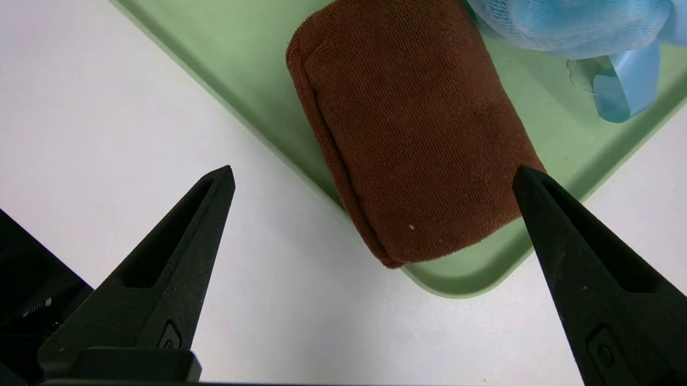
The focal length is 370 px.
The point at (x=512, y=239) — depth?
~209 mm
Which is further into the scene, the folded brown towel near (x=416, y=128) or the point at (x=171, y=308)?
The folded brown towel near (x=416, y=128)
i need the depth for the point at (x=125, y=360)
~56 mm
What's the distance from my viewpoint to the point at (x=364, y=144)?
~156 mm
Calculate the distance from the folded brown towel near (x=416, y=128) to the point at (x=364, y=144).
~23 mm
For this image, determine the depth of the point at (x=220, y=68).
~204 mm
